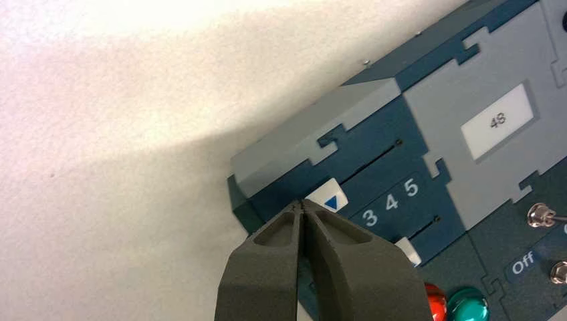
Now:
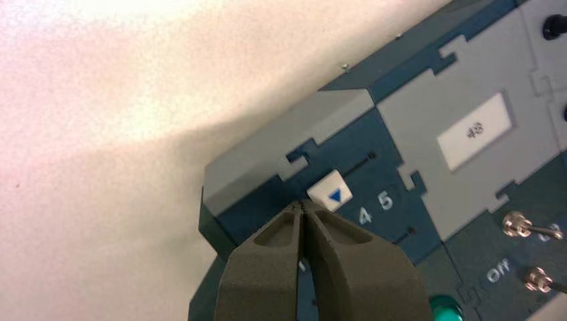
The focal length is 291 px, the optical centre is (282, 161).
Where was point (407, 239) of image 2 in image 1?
[432, 226]
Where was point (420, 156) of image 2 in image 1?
[444, 145]
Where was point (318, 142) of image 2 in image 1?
[347, 127]
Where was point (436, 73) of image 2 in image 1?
[460, 63]
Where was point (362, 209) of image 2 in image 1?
[389, 196]
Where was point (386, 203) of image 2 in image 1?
[412, 190]
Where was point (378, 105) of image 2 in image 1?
[405, 94]
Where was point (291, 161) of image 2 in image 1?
[321, 145]
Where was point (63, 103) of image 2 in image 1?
[97, 96]
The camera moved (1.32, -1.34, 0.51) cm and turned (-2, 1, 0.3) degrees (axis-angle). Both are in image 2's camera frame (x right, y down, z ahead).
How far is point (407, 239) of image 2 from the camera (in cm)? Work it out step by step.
Same point in image 1: (432, 226)
Lens distortion: small
Corrected for the turn = (432, 226) rotated by (2, -1, -0.3) degrees = (425, 214)
Disparity in y = 214 - 239 = -25 px
Pixels from centre = 214 - 161 = 53 px
Depth = (focal length * move down - pixels from centre * move ahead) / disparity = (291 * (-1.34) - 53 * 0.51) / (-25) = (-389.94 - 27.03) / (-25) = -416.97 / (-25) = 16.7 cm
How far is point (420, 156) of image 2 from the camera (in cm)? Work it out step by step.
Same point in image 1: (444, 145)
Lens distortion: small
Corrected for the turn = (444, 145) rotated by (2, -1, -0.3) degrees = (438, 134)
Disparity in y = 134 - 156 = -22 px
Pixels from centre = 134 - 161 = -27 px
Depth = (focal length * move down - pixels from centre * move ahead) / disparity = (291 * (-1.34) - (-27) * 0.51) / (-22) = (-389.94 - (-13.77)) / (-22) = -376.17 / (-22) = 17.1 cm
